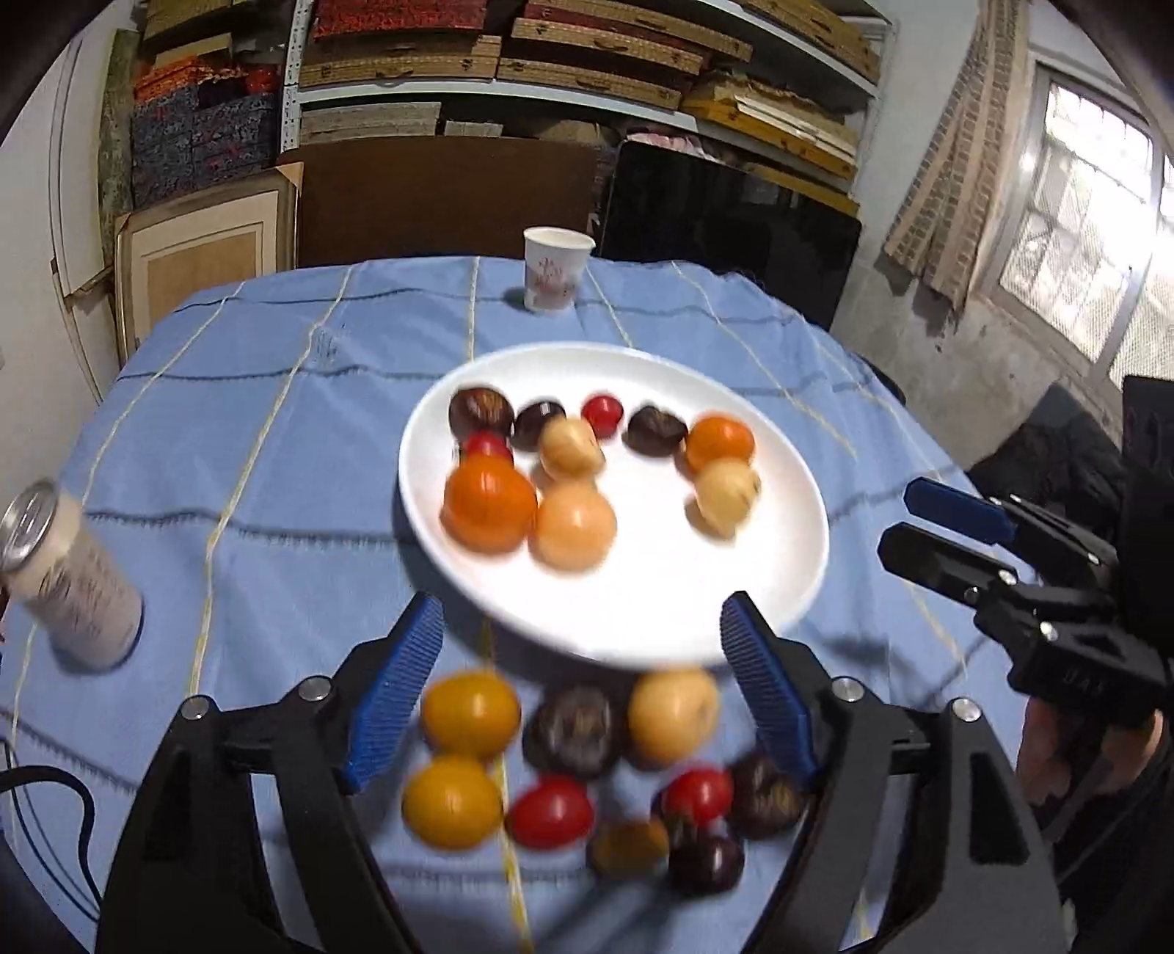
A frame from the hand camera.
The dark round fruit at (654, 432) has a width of 38 mm.
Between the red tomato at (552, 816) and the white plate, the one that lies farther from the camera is the white plate.
